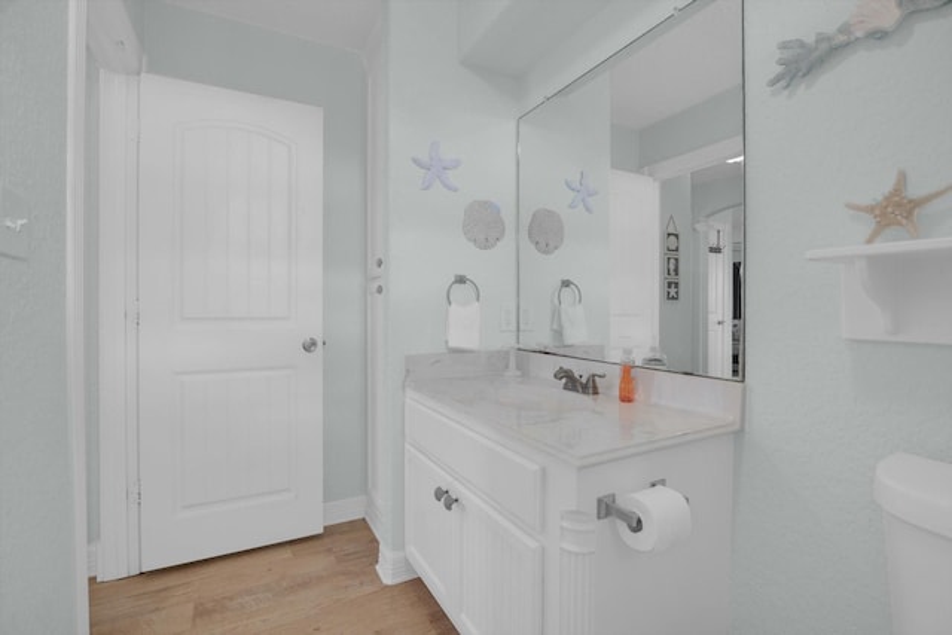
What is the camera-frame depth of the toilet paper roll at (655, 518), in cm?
92.1
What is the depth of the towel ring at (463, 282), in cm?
194.0
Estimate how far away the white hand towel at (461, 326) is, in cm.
188.9
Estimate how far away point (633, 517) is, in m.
0.957
